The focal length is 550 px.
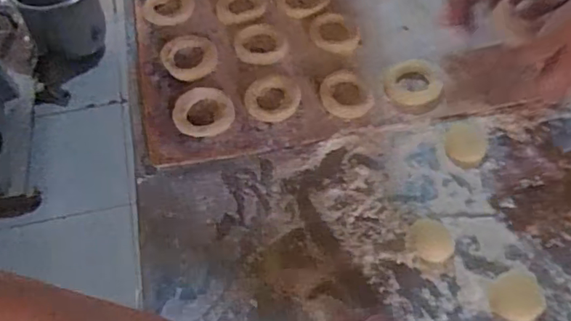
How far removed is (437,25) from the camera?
0.626 m

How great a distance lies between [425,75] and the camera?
24.41 inches

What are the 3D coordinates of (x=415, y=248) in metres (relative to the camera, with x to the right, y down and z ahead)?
(0.121, 0.082, 0.510)

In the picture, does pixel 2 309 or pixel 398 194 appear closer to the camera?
pixel 2 309

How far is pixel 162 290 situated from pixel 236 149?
16.6cm

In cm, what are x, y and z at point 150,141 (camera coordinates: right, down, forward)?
(-14.2, -2.0, 57.9)

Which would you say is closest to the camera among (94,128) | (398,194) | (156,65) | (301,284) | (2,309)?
(2,309)

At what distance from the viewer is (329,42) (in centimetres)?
64.6

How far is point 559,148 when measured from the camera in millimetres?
578

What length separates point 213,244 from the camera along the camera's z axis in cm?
51.4

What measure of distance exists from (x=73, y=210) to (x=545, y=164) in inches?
56.51

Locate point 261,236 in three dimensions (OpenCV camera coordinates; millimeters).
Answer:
(-22, 72, 521)

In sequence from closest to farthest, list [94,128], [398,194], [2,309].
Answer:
[2,309], [398,194], [94,128]

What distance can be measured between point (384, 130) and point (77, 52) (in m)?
1.582

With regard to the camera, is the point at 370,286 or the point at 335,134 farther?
the point at 335,134

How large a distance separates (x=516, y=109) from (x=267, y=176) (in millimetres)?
285

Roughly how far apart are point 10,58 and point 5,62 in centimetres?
6.2

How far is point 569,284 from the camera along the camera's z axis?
1.617 ft

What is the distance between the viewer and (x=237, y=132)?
1.909ft

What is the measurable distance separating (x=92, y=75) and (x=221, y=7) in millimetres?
1342

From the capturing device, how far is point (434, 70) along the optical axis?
2.047 ft

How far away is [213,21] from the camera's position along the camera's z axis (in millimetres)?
669

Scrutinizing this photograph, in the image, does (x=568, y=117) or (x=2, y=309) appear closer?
(x=2, y=309)
